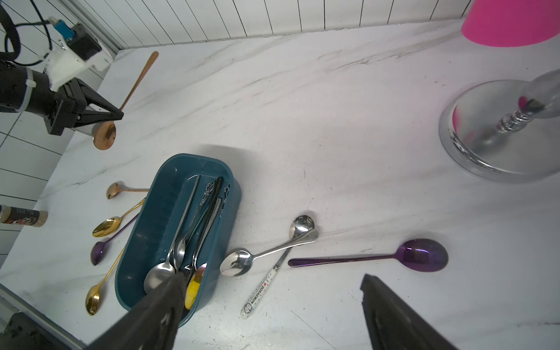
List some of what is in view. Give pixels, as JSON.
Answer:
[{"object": "round bowl", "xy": [105, 136]}]

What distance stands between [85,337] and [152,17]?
0.742 metres

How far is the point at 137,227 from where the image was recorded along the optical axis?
341mm

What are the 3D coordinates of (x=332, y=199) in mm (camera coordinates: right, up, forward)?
(101, -38, 326)

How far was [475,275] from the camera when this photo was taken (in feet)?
0.813

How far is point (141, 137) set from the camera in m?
0.510

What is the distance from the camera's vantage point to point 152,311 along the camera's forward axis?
7.0 centimetres

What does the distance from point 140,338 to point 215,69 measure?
0.556m

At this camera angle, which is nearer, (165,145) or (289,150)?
(289,150)

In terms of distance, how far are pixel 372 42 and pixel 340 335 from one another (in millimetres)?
493

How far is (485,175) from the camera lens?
0.274 meters

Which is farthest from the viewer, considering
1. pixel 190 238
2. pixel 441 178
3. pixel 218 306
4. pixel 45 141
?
pixel 45 141

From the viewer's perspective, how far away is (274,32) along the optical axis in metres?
0.512

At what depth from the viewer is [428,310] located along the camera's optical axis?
9.85 inches

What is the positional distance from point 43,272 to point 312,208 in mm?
633

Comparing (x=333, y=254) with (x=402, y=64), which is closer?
(x=333, y=254)

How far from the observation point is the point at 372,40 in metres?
0.406

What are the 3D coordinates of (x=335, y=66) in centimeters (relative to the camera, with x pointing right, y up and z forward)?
(13.3, 21.3, 41.0)
